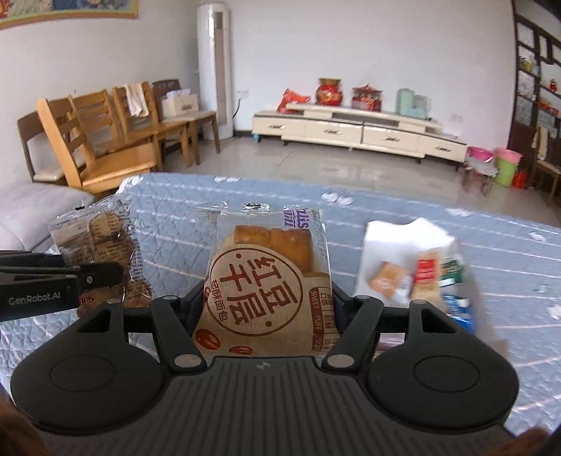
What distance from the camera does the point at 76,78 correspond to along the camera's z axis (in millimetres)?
1264

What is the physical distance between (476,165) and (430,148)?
0.585m

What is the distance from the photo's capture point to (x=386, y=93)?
86.30 inches

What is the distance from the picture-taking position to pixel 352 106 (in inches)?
90.65

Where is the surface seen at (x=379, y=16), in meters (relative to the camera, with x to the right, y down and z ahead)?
(1.091, -1.981, 1.782)

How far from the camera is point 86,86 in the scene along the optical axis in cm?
137.4

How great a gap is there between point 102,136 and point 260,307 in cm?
201.5

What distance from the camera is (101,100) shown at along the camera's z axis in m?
1.481

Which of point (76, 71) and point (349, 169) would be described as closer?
point (76, 71)

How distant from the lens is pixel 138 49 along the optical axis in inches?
67.28

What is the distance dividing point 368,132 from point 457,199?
104.1 centimetres

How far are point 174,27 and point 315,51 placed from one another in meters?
1.452

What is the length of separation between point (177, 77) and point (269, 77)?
970mm

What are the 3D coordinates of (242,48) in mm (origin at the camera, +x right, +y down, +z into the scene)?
(-260, -1876, 2409)

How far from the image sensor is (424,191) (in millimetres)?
1756

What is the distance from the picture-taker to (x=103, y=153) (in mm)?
1270

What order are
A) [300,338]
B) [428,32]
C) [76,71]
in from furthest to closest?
1. [428,32]
2. [76,71]
3. [300,338]

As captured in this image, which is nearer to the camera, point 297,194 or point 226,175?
point 297,194

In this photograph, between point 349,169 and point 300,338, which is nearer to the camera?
point 300,338

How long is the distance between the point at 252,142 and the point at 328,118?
86.3 cm

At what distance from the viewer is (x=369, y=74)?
7.067 feet

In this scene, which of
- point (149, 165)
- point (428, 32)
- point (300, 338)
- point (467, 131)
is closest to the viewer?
point (300, 338)

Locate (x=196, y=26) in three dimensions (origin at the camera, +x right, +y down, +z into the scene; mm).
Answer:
(-779, -2171, 2266)
